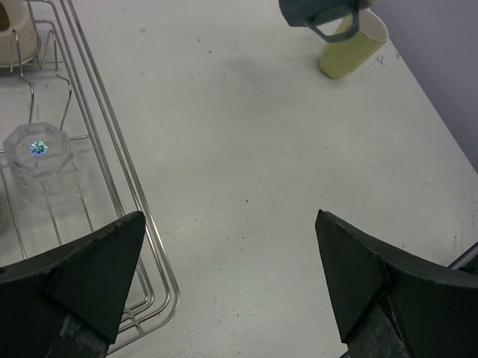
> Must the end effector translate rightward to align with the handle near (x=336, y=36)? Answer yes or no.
yes
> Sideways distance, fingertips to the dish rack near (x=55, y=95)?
22.2 cm left
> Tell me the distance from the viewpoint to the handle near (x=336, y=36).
approximately 40.3 cm
